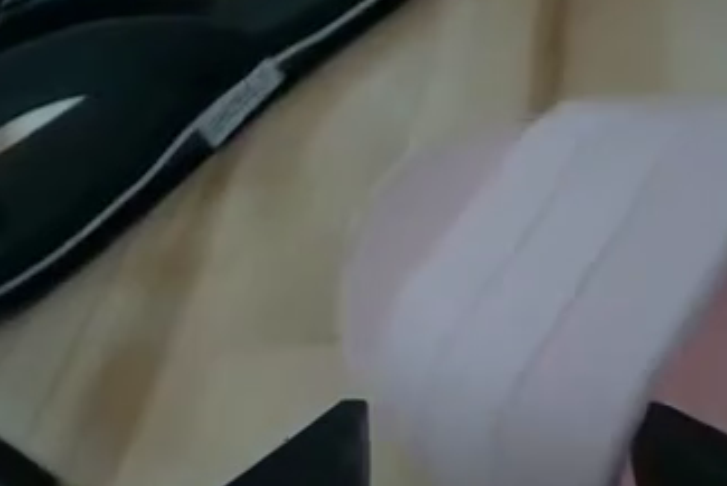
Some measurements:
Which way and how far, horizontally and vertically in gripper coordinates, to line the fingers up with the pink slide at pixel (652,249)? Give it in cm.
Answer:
Right by 2.4 centimetres / up by 2.6 centimetres
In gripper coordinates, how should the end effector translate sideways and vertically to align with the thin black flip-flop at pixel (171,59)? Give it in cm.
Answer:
Left by 12.0 centimetres / up by 5.2 centimetres
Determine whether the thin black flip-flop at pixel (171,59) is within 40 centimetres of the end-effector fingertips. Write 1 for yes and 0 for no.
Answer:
1
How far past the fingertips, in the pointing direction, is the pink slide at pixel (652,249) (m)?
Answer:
0.015 metres
